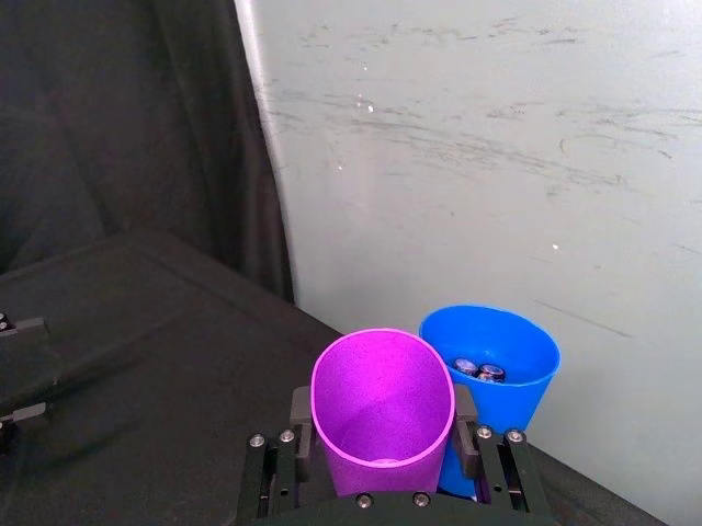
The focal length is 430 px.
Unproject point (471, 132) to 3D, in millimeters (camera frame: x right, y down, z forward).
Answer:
(162, -176, 577)

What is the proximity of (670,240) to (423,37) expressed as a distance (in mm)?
387

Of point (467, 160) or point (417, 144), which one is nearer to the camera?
point (467, 160)

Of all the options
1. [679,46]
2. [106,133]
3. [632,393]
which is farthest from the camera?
[106,133]

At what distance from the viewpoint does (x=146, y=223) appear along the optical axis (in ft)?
2.62

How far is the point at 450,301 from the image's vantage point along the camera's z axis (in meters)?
0.73

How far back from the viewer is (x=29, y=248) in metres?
0.69

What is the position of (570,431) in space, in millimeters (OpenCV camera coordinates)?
(338, 257, 656)

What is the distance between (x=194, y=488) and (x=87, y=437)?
126 millimetres

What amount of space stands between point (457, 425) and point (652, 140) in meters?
0.43

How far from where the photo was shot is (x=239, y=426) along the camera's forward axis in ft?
1.28

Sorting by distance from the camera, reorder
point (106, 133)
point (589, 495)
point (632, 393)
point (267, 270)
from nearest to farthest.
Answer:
point (589, 495) < point (632, 393) < point (106, 133) < point (267, 270)

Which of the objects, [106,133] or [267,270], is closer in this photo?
[106,133]

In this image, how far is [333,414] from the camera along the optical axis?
0.17m

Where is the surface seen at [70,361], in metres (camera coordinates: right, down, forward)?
(-0.313, 0.109, 0.479)

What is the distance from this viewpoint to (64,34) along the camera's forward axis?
623mm

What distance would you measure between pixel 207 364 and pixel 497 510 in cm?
39.6

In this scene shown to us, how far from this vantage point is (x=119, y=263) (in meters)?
0.67

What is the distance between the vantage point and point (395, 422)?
0.18 m

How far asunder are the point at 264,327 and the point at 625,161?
0.44 m

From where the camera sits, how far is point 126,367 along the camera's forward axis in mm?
466

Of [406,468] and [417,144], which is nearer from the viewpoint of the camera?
[406,468]

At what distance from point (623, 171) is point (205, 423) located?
499mm
